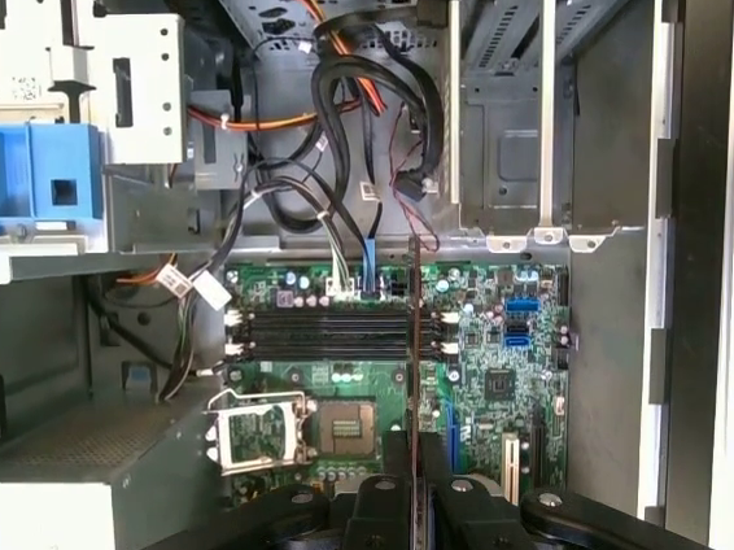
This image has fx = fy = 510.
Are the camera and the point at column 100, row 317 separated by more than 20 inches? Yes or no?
No
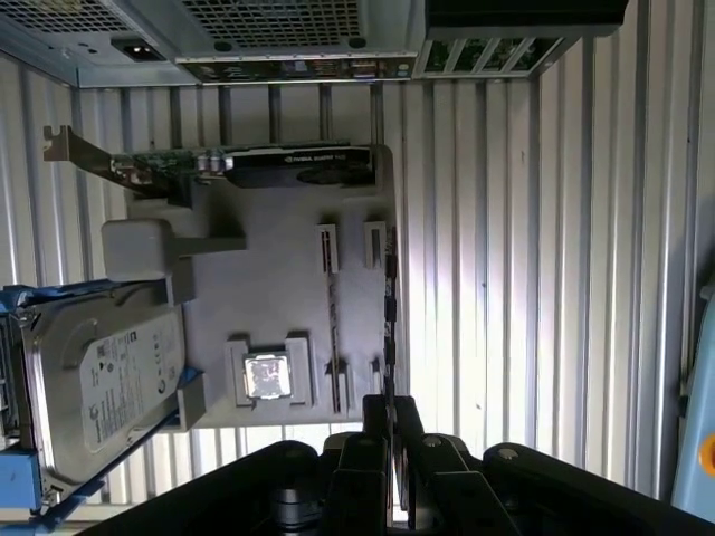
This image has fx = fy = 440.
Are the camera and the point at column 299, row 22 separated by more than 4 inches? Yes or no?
Yes
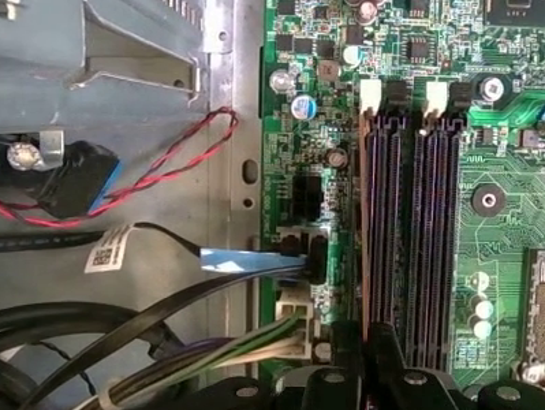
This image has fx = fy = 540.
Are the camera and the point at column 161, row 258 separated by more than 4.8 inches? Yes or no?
Yes
